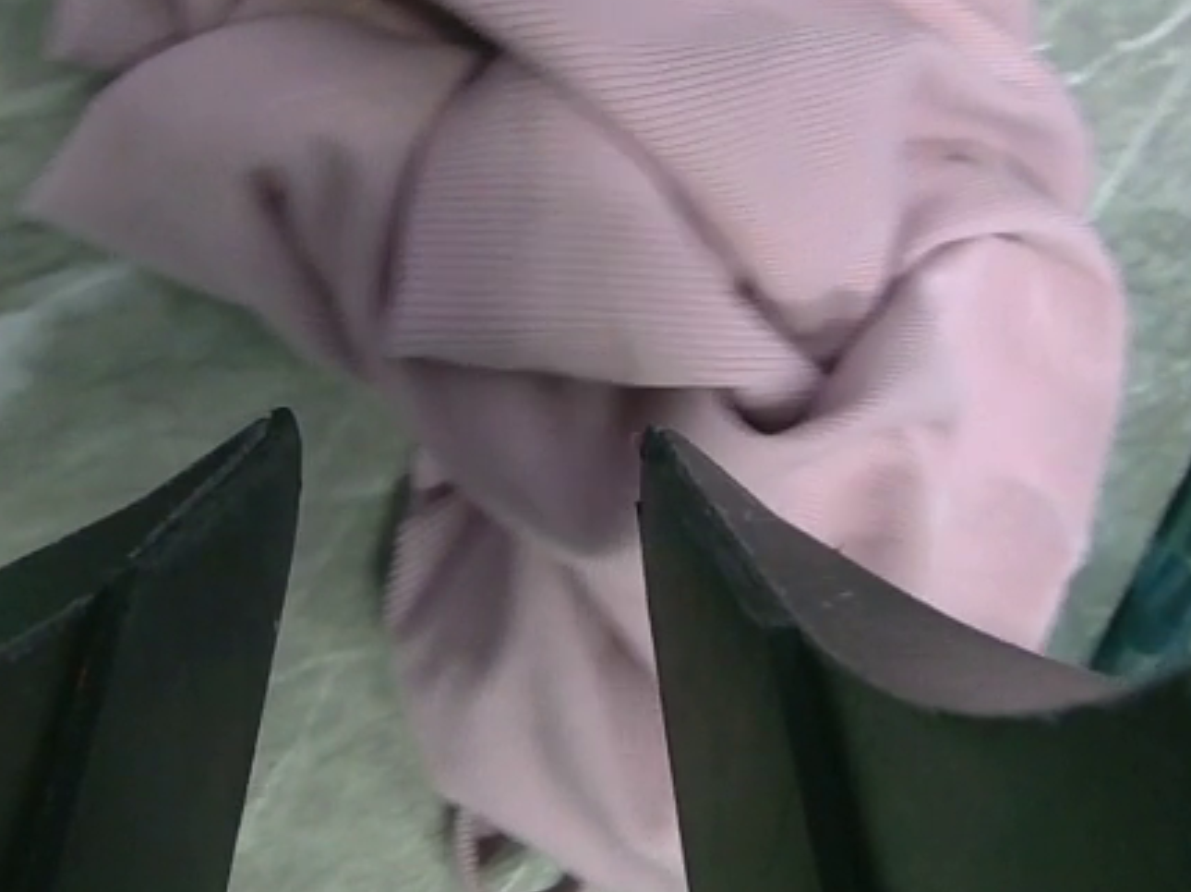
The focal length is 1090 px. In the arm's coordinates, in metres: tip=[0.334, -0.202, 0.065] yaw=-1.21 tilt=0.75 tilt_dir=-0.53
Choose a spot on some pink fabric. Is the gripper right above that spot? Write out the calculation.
Pink fabric: at (552, 4)
Spot straight below the gripper: (391, 387)
Error right in the image: about 0.030 m
Error up in the image: about 0.054 m
Image right, in the arm's axes = (cos(yaw), sin(yaw)) = (cos(-1.21), sin(-1.21)) = (0.353, -0.936)
Image up, in the arm's axes = (-sin(yaw), cos(yaw)) = (0.936, 0.353)
Move = error right * image right + error up * image up = 0.030 * (0.353, -0.936) + 0.054 * (0.936, 0.353) = (0.061, -0.009) m
New position = tip + move = (0.334, -0.202) + (0.061, -0.009) = (0.395, -0.211) m
Length of the move = sqrt(0.061^2 + (-0.009)^2) = 0.062 m
Lined up (within 0.02 m)? 0.062 >= 0.02, so no
